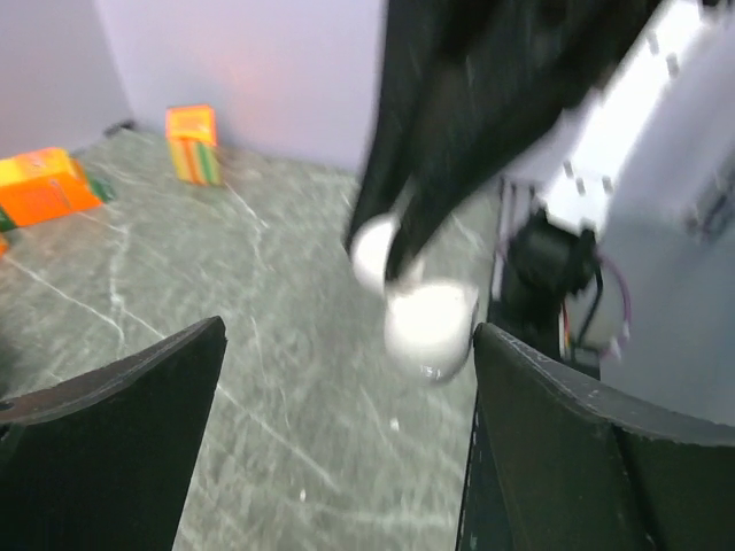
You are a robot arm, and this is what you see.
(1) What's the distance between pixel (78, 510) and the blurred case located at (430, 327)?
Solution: 8.1 centimetres
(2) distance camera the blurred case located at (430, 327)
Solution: 11.6 centimetres
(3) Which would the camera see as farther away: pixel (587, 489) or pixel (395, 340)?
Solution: pixel (395, 340)
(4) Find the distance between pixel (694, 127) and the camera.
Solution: 60.9 centimetres
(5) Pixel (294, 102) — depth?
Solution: 75.2 centimetres
